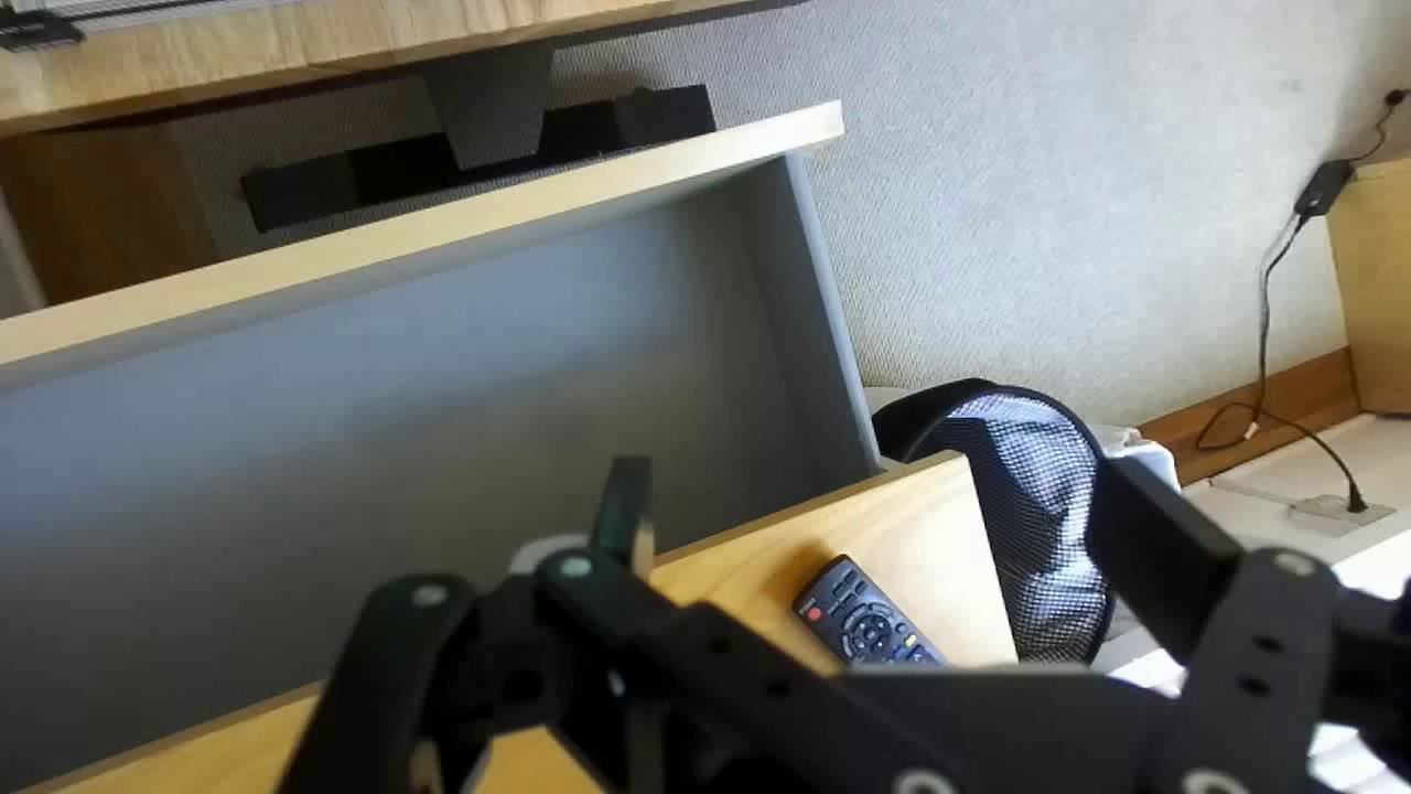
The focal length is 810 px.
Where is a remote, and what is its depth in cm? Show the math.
Pixel: (844, 608)
Edges: (841, 657), (894, 604)
Apparent size = √((894 − 841)² + (657 − 604)²) = 75 px
Physical size ≈ 4.7 cm
Depth = focal length × physical size / apparent size = 810 × 4.7 / 75 = 50.8 cm
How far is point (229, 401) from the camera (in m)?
0.652
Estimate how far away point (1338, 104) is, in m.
1.452
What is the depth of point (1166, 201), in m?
1.388
